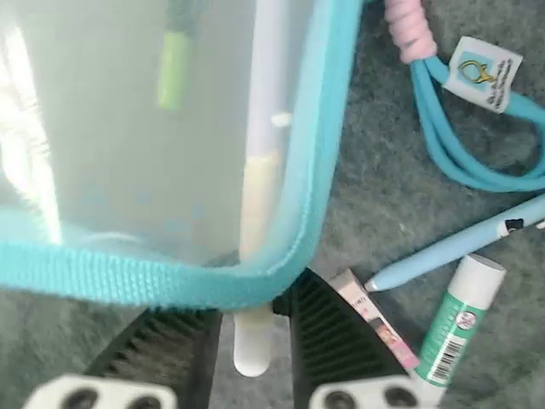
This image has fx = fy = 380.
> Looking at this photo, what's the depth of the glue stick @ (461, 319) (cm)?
19.9 cm
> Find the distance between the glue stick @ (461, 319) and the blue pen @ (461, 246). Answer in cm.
3.8 cm
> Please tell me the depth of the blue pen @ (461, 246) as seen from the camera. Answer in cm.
19.9 cm
